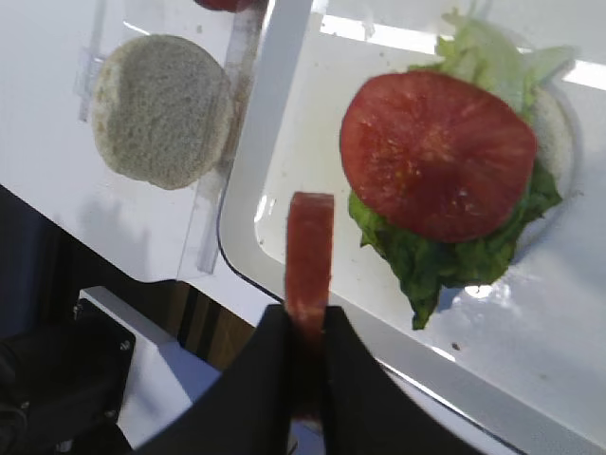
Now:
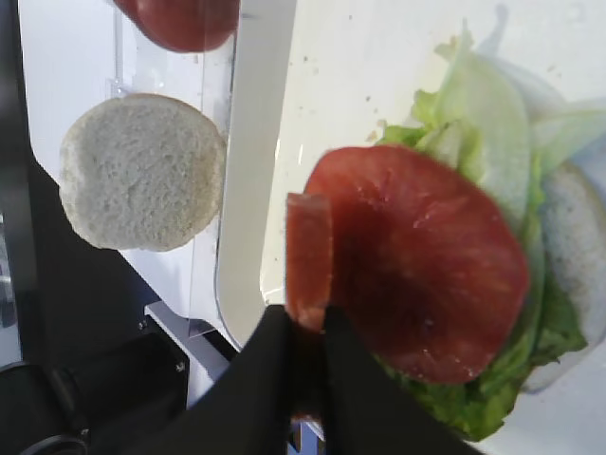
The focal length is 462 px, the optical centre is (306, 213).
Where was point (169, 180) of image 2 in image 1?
[185, 120]
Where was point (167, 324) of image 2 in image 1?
[108, 306]
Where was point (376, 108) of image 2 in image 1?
[388, 62]
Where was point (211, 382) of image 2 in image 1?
[161, 357]
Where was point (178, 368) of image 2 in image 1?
[123, 346]
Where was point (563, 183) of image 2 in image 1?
[542, 93]
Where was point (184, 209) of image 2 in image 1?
[192, 152]
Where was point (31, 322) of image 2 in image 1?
out of view
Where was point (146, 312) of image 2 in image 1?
[82, 296]
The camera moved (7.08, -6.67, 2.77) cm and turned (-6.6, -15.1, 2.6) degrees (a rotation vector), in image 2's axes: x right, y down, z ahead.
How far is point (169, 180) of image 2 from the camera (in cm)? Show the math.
Same point in image 1: (185, 120)
Lens distortion: small
Corrected for the turn = (185, 120) rotated by (6.6, 15.1, -2.6) degrees = (303, 70)
Disparity in x = 303 - 169 = 134 px
Pixels from centre = 303 - 306 = -3 px
Depth = (focal length · move right - pixels from centre · move ahead) / disparity = (462 · 7.08 - (-3) · 2.77) / 134 = (3270.96 - (-8.31)) / 134 = 3279.27 / 134 = 24.5 cm
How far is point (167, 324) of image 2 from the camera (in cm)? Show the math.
Same point in image 1: (108, 306)
Lens distortion: small
Corrected for the turn = (108, 306) rotated by (6.6, 15.1, -2.6) degrees = (245, 252)
Disparity in x = 245 - 167 = 78 px
Pixels from centre = 245 - 306 = -61 px
Depth = (focal length · move right - pixels from centre · move ahead) / disparity = (462 · 7.08 - (-61) · 2.77) / 78 = (3270.96 - (-168.97)) / 78 = 3439.93 / 78 = 44.1 cm
